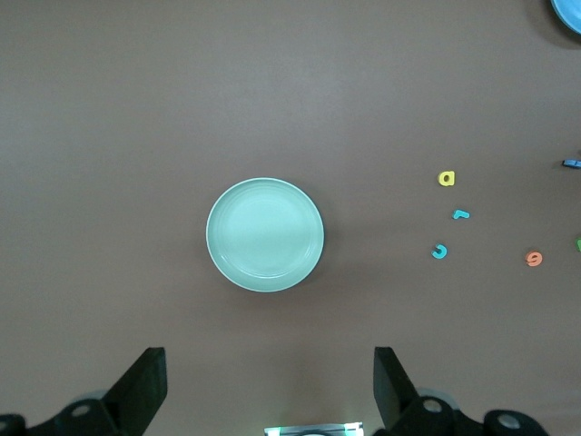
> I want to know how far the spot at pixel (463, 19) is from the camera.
543 mm
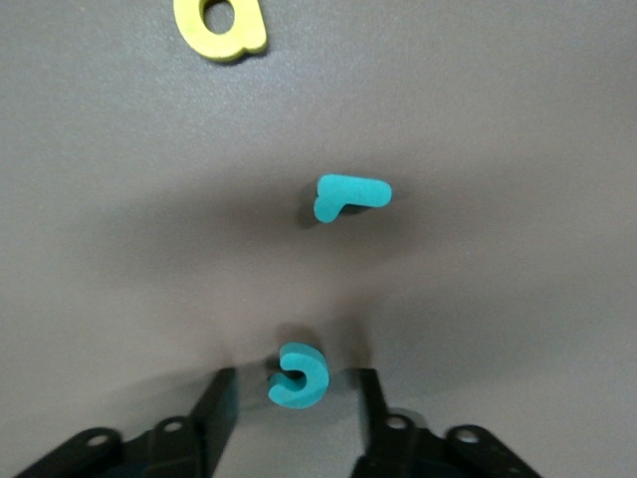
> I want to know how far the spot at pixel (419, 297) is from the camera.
150 mm
